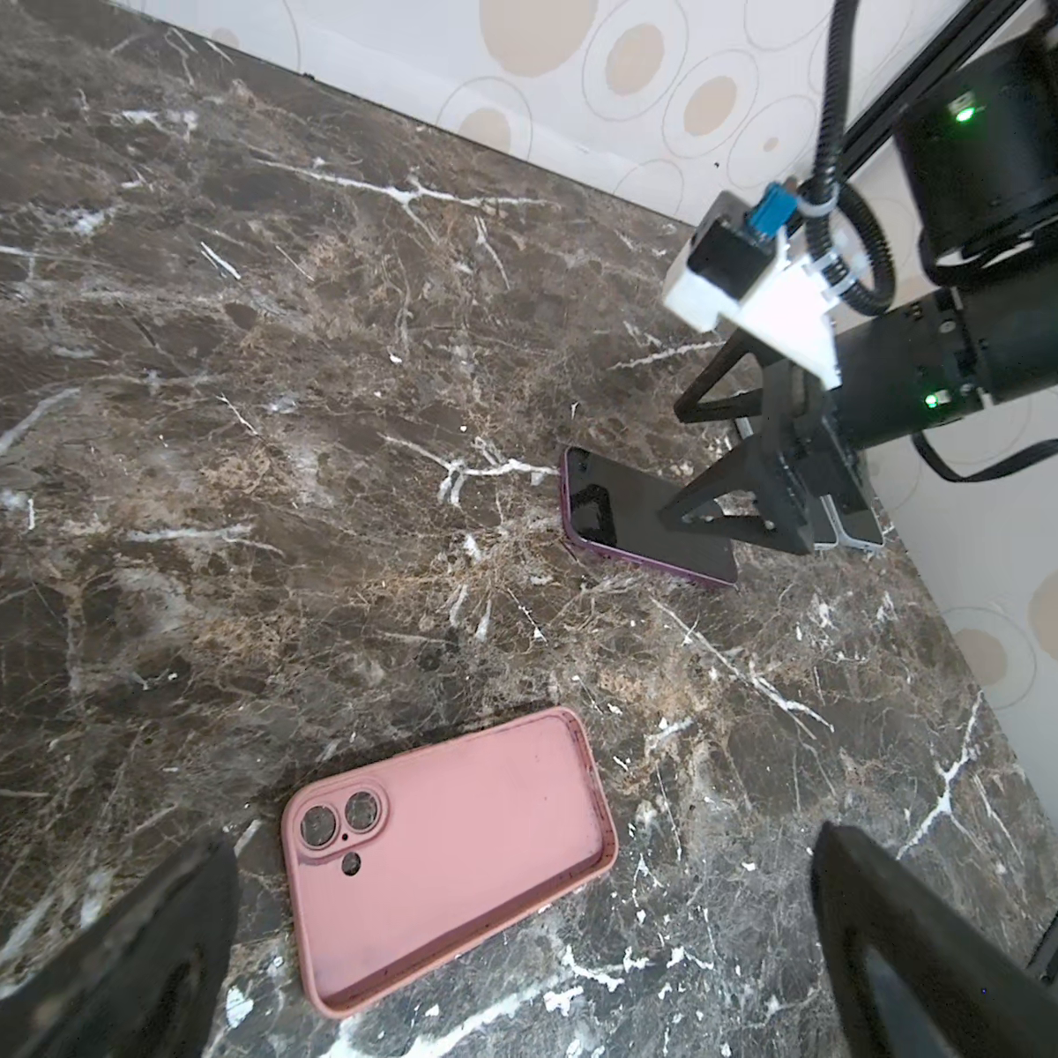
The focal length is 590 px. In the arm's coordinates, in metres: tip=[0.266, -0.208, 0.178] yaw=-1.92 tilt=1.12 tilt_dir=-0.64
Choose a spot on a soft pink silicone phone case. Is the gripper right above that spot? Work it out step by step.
Soft pink silicone phone case: at (488, 835)
Where the gripper would land: (280, 916)
Offset right in the picture ≈ 0.084 m
Offset up in the picture ≈ 0.030 m
Picture right, in the arm's axes = (cos(yaw), sin(yaw)) = (cos(-1.92), sin(-1.92)) = (-0.342, -0.940)
Picture up, in the arm's axes = (-sin(yaw), cos(yaw)) = (0.940, -0.342)
Move = offset right × picture right + offset up × picture up = 0.084 × (-0.342, -0.940) + 0.030 × (0.940, -0.342) = (-0.001, -0.089) m
New position = tip + move = (0.266, -0.208) + (-0.001, -0.089) = (0.265, -0.297) m
Length of the move = √((-0.001)² + (-0.089)²) = 0.089 m
Lined up (within 0.02 m)? 0.089 ≥ 0.02, so no
